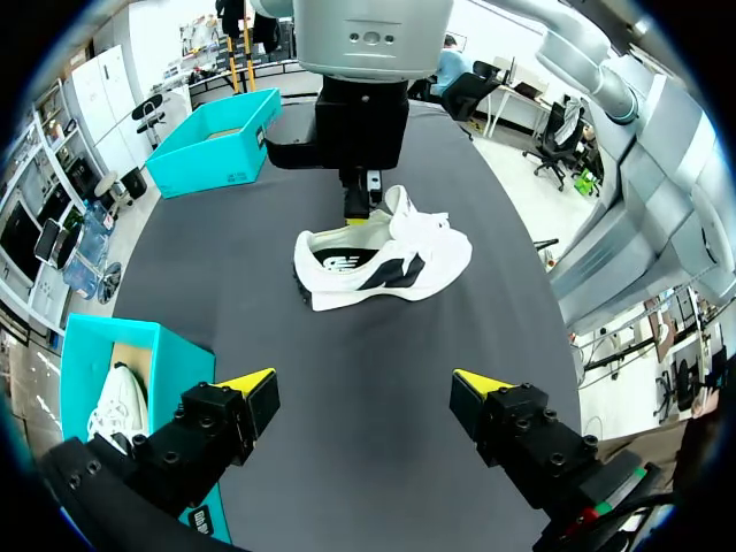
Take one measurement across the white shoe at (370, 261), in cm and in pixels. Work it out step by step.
True span ≈ 25.1 cm
Edge pixels: (302, 295), (447, 223)
Apparent span = √((447 - 302)² + (295 - 223)²) = 162 px
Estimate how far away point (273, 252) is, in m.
0.409
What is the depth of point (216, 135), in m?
0.636
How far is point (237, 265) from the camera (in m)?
0.391
